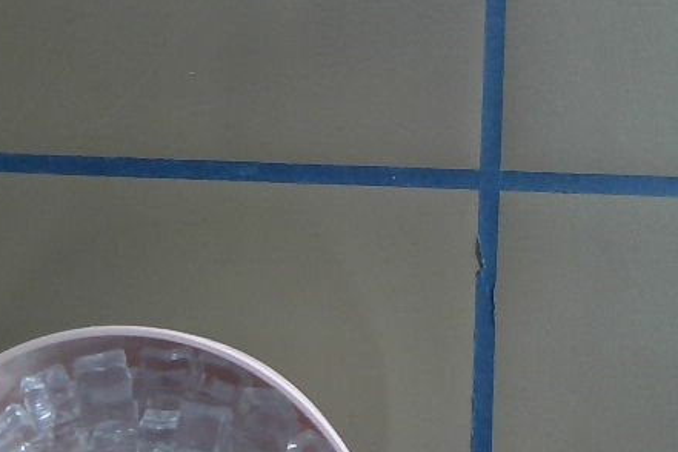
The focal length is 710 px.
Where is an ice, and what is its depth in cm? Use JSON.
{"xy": [265, 417], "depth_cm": 30.5}
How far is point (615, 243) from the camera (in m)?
0.352
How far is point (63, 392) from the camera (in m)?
0.306
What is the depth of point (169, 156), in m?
0.362
